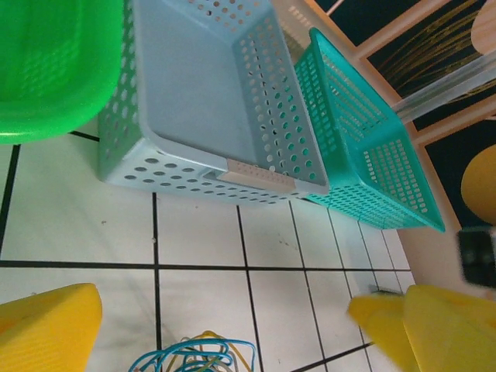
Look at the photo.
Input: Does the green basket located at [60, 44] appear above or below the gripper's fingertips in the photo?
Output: above
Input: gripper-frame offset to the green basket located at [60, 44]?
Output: left by 112 millimetres, up by 68 millimetres, forward by 128 millimetres
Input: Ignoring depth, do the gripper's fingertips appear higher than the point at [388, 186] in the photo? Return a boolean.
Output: false
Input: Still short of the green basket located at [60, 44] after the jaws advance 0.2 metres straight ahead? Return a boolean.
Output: false
